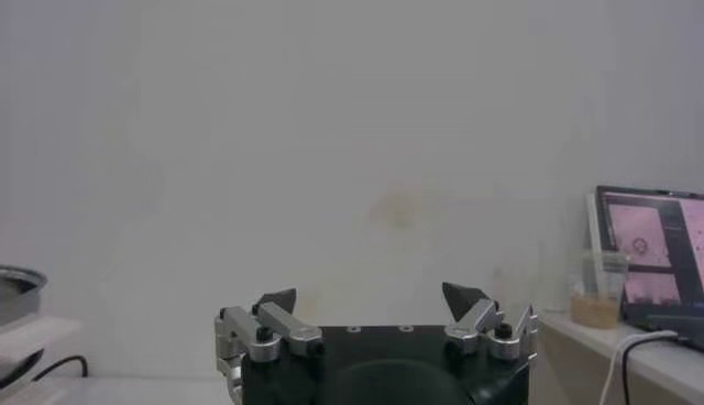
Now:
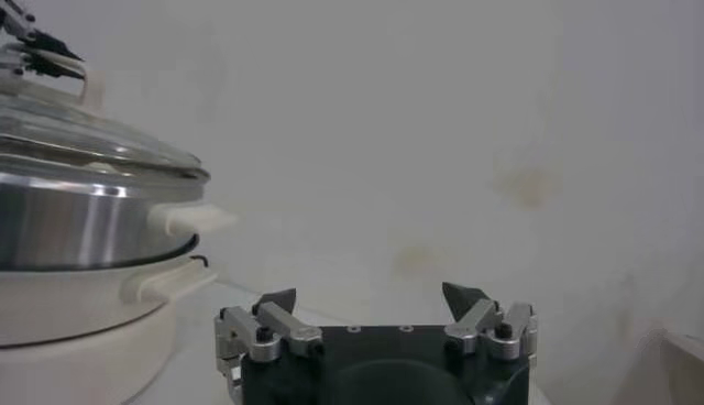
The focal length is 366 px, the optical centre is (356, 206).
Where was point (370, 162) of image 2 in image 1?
[245, 217]
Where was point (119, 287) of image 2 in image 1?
out of view
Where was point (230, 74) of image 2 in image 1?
[77, 153]
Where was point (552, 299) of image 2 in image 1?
[439, 308]
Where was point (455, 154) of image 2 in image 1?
[325, 194]
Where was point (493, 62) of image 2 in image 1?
[340, 105]
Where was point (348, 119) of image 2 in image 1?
[214, 179]
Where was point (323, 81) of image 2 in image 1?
[182, 146]
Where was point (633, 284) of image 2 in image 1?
[500, 277]
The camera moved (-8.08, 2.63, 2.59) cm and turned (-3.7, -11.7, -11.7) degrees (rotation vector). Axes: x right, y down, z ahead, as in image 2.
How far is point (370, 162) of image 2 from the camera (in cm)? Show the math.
In image 1: (245, 217)
Lens distortion: small
With the camera's turn undone = (245, 217) rotated by (3.7, 11.7, 11.7) degrees = (325, 179)
Parallax in x = 325 - 370 = -45 px
Pixels from centre = 325 - 356 = -31 px
Depth = (focal length * move right - pixels from centre * move ahead) / parallax = (366 * (-8.08) - (-31) * 2.59) / (-45) = (-2957.28 - (-80.29)) / (-45) = -2876.99 / (-45) = 63.9 cm
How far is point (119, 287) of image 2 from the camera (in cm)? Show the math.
In image 1: out of view, so can't triangulate
Depth by eye: about 29.0 cm
